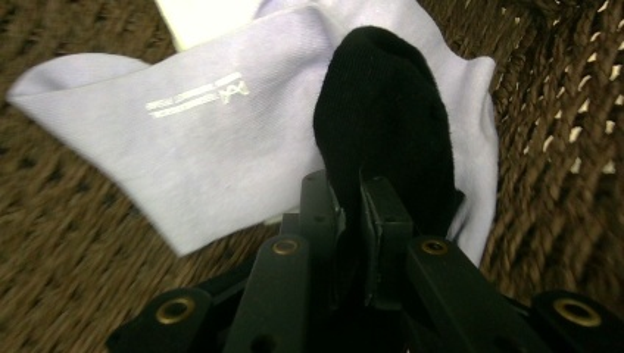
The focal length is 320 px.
**Question:** Estimate depth: the surface at (295, 161). Report lengths in m.
**Answer:** 0.146 m

**Question:** 0.1 m — is the surface at (431, 266) closer than that to the camera? True or false?
**Answer:** True

**Question:** What's the depth to the basket floor at (66, 265)? Report lengths in m.
**Answer:** 0.143 m

